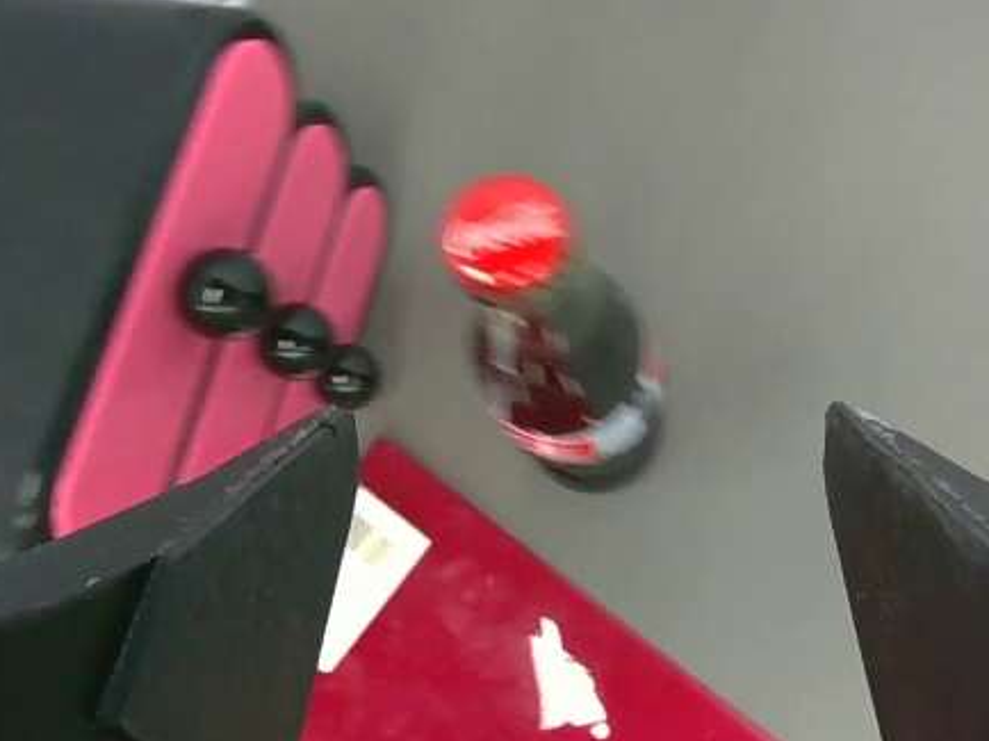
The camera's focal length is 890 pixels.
Query: Tell me the sideways distance I'd have to cover to line up with the red folder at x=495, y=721. Use cm.
Result: left 3.8
Query: Looking down the gripper's axis, how far ahead of the tips is the Coca-Cola bottle in cm? Leave out the unit.
Result: 5.9
Query: Robot, how far forward along the gripper's pointing direction is the red folder from your fingertips in cm? Leave out the unit.
Result: 2.9
